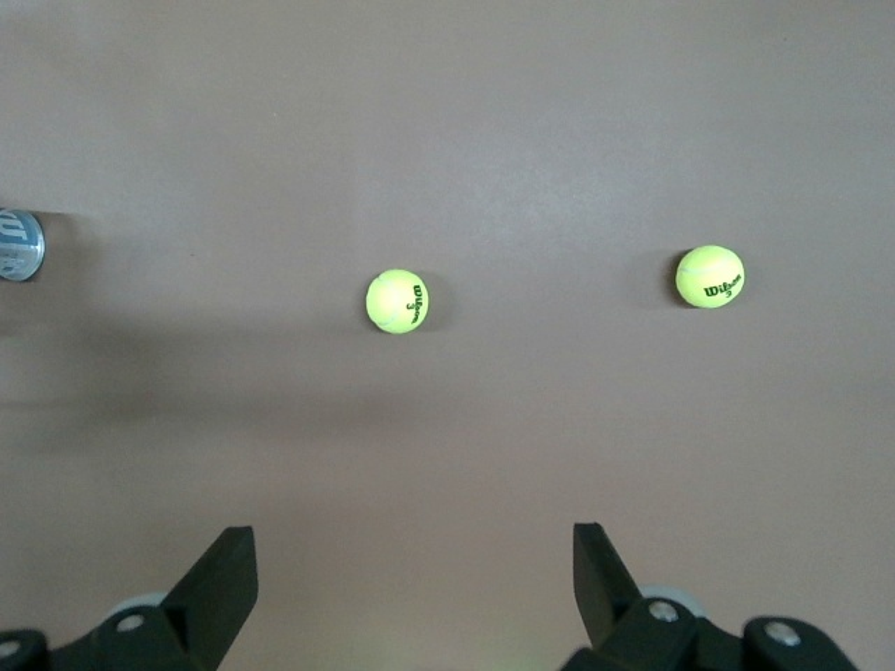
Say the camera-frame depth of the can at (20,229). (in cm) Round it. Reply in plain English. From the lens, the can at (20,229) is about 56 centimetres away.
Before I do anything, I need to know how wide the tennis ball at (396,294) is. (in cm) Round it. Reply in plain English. The real width of the tennis ball at (396,294) is roughly 6 centimetres.
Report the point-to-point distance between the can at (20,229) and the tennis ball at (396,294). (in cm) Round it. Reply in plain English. The real-world distance between the can at (20,229) and the tennis ball at (396,294) is approximately 40 centimetres.
